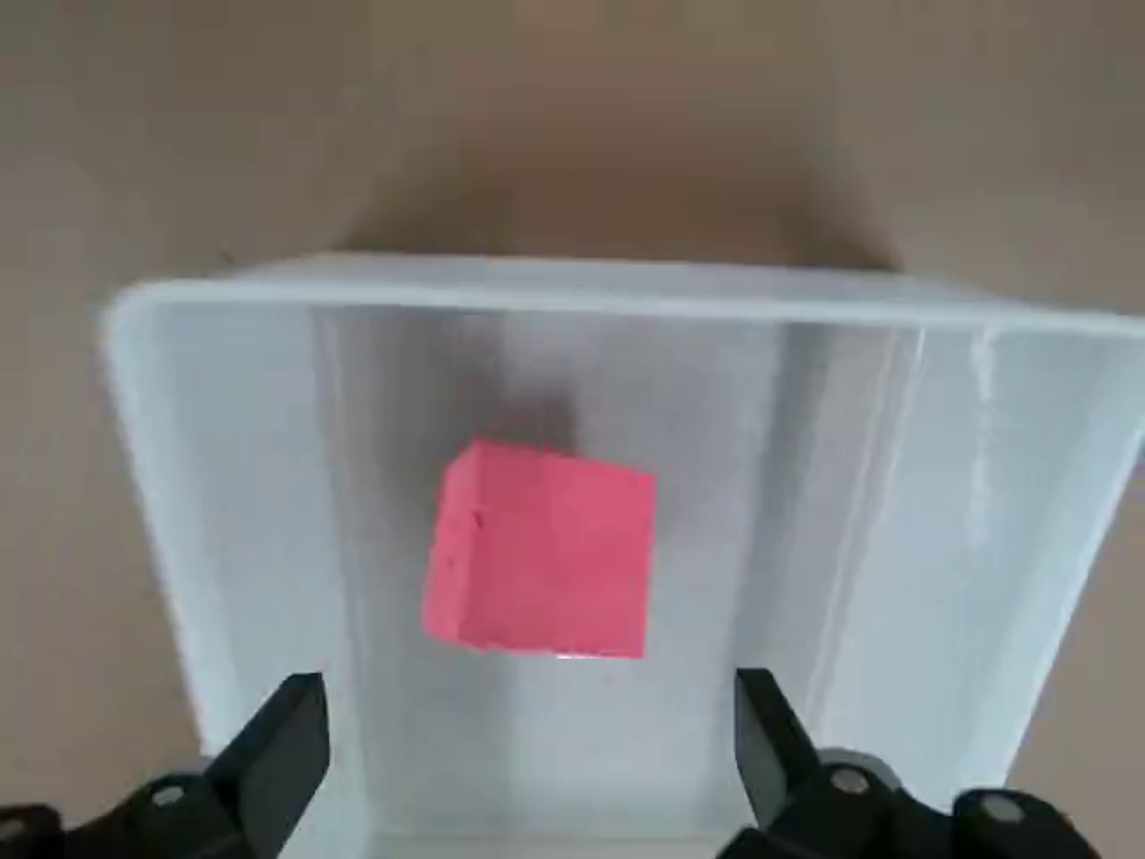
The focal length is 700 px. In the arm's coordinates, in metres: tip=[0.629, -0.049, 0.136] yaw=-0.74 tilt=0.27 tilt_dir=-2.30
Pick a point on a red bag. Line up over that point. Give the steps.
Red bag: at (539, 553)
Going straight down, the gripper lands at: (547, 511)
Offset right in the image ≈ -0.003 m
Offset up in the image ≈ -0.010 m
Image right, in the arm's axes = (cos(yaw), sin(yaw)) = (cos(-0.74), sin(-0.74)) = (0.738, -0.674)
Image up, in the arm's axes = (-sin(yaw), cos(yaw)) = (0.674, 0.738)
Move = offset right * image right + offset up * image up = -0.003 * (0.738, -0.674) + (-0.010) * (0.674, 0.738) = (-0.009, -0.005) m
New position = tip + move = (0.629, -0.049) + (-0.009, -0.005) = (0.620, -0.054) m
Length of the move = sqrt((-0.009)^2 + (-0.005)^2) = 0.010 m
Lined up before the move (within 0.02 m)? 0.010 < 0.02, so yes
